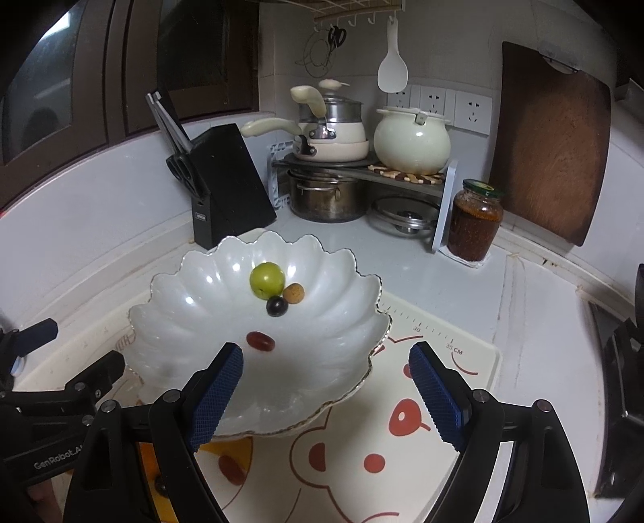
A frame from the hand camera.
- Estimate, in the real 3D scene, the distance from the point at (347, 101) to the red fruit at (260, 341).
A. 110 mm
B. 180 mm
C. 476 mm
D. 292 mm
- C
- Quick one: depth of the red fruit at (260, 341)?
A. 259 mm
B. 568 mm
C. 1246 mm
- A
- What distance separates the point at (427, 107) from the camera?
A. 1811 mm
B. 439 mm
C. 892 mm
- B
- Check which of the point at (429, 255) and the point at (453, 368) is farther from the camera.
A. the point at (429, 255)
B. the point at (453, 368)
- A
